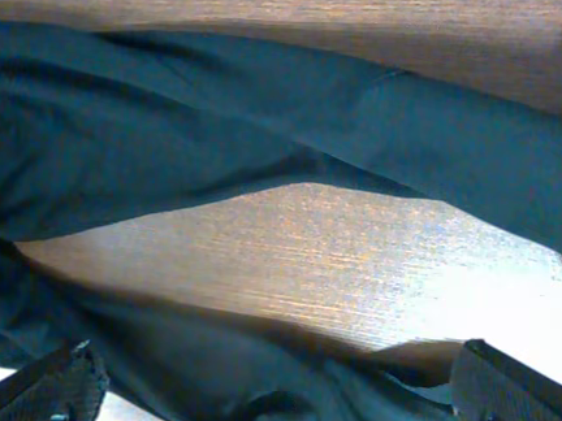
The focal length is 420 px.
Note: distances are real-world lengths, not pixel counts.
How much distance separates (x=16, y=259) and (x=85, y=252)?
0.059 metres

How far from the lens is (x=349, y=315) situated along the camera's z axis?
0.283m

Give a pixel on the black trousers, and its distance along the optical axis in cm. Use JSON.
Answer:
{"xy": [254, 131], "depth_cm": 26.8}

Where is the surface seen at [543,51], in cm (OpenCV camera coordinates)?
(14.2, -8.6, 22.8)

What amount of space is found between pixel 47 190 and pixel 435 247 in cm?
27.2

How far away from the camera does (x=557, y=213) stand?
0.215 metres

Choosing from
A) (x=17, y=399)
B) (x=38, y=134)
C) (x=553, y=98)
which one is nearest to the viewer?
(x=17, y=399)

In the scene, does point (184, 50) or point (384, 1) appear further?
point (184, 50)

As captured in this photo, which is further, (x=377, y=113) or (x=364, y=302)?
(x=364, y=302)

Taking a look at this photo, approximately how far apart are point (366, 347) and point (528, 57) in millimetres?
200

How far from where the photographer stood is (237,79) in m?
0.261

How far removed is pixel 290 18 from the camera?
25.0cm

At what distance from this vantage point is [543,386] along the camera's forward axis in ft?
0.229

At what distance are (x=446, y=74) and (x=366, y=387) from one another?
0.202 metres

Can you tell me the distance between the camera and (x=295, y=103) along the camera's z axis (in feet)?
0.829

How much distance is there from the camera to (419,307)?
272 mm

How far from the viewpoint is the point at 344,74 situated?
0.239 m

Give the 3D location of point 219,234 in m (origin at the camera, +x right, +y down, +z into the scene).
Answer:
(-0.042, 0.016, 0.289)
